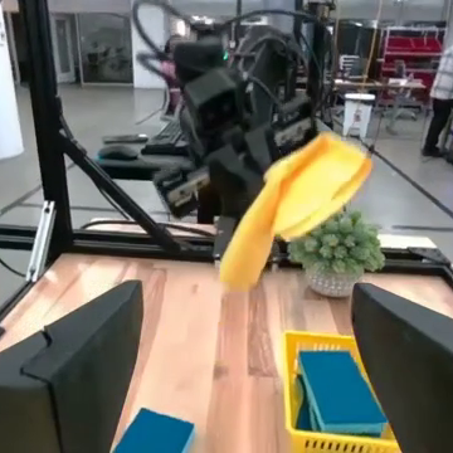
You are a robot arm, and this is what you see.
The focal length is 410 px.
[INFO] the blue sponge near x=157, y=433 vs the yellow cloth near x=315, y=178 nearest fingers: the yellow cloth
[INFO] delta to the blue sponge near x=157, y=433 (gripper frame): left 6.4 cm, down 29.1 cm, forward 22.4 cm
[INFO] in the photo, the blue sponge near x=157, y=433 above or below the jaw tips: below
